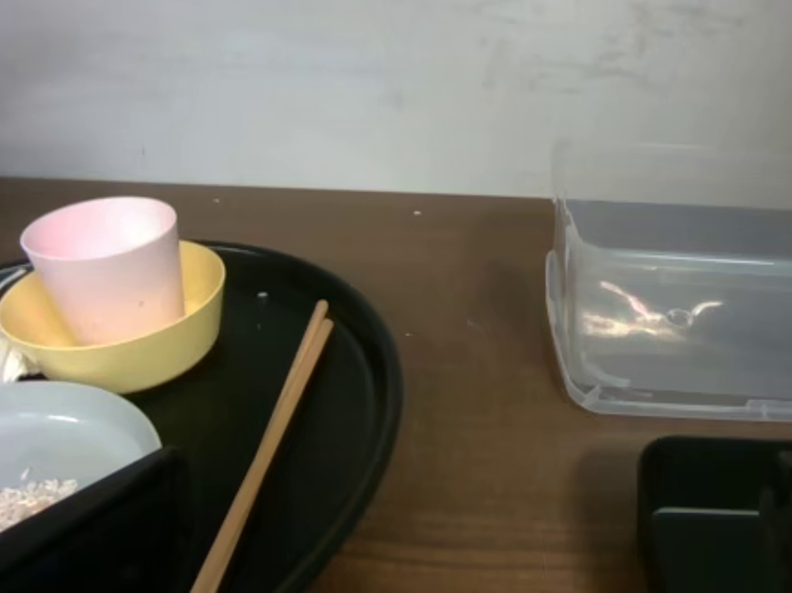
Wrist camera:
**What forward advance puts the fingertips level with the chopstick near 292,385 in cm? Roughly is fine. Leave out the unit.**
20

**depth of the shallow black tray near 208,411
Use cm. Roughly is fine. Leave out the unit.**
33

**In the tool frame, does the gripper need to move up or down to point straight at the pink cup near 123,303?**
down

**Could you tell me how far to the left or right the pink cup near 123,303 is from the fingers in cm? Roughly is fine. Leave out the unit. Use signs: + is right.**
-20

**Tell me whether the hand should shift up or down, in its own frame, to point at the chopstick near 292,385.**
down

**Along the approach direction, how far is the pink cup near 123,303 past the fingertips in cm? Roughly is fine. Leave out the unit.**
21

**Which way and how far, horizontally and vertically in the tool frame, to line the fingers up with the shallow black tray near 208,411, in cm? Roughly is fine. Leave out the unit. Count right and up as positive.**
[-15, -14]

